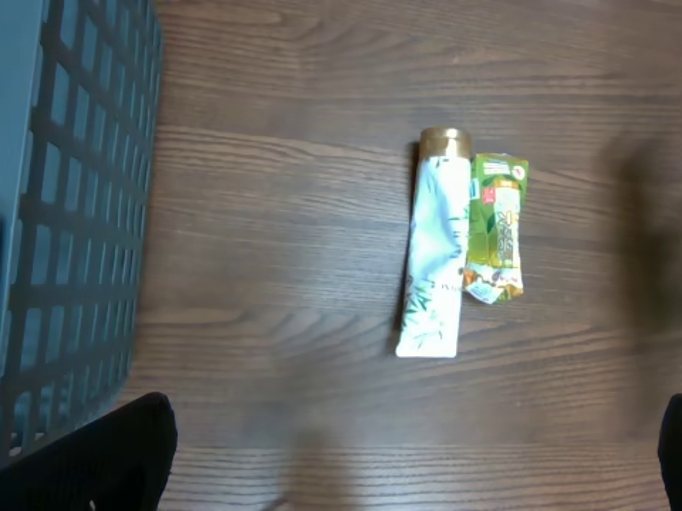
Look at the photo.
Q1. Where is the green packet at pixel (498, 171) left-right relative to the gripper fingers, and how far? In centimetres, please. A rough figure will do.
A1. Right by 8 cm.

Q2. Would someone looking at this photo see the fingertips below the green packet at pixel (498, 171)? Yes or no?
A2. Yes.

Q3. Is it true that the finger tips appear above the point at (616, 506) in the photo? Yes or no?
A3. Yes.

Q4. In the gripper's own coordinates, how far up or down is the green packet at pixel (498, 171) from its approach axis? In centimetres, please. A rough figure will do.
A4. Down by 5 cm.

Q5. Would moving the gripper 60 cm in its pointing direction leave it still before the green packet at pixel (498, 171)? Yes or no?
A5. No.

